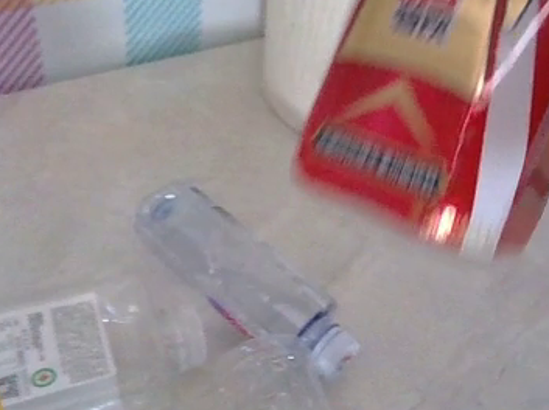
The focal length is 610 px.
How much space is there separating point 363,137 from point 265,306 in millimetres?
257

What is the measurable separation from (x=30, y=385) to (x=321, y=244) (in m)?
0.245

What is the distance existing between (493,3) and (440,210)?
5.0 centimetres

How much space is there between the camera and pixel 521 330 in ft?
1.515

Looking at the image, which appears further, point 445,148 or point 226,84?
point 226,84

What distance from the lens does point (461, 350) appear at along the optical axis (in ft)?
1.450

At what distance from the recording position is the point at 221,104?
617 millimetres

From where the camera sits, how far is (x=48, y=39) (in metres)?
0.584

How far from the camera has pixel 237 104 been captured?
620mm

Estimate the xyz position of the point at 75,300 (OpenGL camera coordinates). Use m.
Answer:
(-0.118, -0.057, -0.371)

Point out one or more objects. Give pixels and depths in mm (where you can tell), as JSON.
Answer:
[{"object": "clear bottle", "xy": [234, 263]}, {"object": "bin", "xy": [314, 42], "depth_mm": 517}]

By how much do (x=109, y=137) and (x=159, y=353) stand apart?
0.263 m

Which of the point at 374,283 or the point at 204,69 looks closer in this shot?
the point at 374,283

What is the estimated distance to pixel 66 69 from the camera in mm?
613

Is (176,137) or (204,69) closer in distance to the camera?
(176,137)

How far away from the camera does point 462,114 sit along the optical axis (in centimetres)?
14.2

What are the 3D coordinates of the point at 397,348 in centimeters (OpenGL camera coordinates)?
(8.8, -10.3, -43.6)

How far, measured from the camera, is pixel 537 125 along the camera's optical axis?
14.3 centimetres
